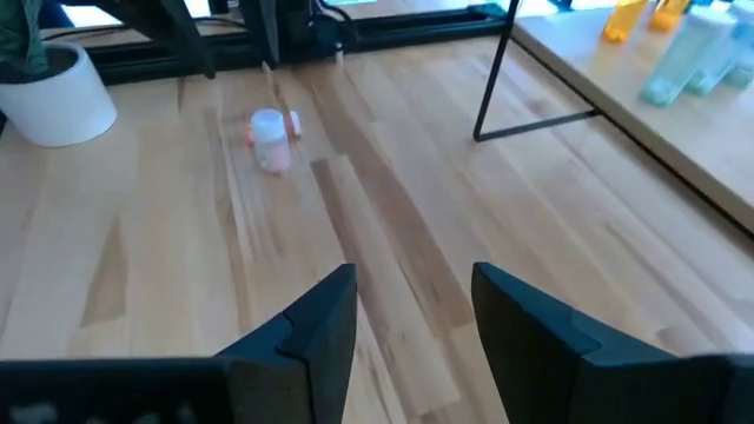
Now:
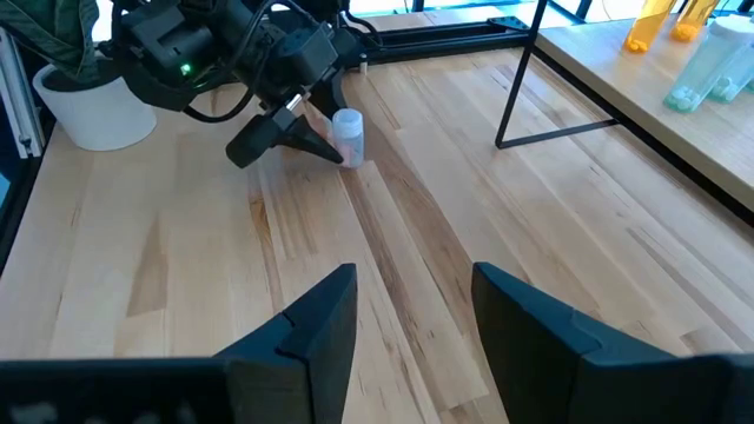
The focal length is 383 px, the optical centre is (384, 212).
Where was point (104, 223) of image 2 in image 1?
[59, 225]
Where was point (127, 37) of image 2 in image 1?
moved
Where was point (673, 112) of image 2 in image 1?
[649, 106]
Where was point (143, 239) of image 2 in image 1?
[101, 242]
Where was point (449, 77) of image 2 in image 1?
[427, 67]
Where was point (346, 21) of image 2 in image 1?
[321, 8]
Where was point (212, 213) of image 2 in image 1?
[176, 213]
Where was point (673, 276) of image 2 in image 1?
[649, 271]
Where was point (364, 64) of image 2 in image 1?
[339, 53]
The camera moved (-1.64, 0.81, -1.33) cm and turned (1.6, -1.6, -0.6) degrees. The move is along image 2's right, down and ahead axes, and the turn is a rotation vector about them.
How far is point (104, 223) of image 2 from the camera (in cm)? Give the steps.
Same point in image 1: (59, 225)
Lens distortion: small
Corrected for the turn = (59, 225) rotated by (-1.6, 1.6, 0.6) degrees = (76, 232)
Disparity in x = 76 - 104 = -28 px
Pixels from centre = 76 - 384 = -308 px
Depth = (focal length * move right - pixels from centre * move ahead) / disparity = (383 * (-1.64) - (-308) * (-1.33)) / (-28) = (-628.12 - 409.64) / (-28) = -1037.76 / (-28) = 37.1 cm
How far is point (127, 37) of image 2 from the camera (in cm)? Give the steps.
Same point in image 1: it moved, so can't triangulate
Estimated depth ~ 26.7 cm
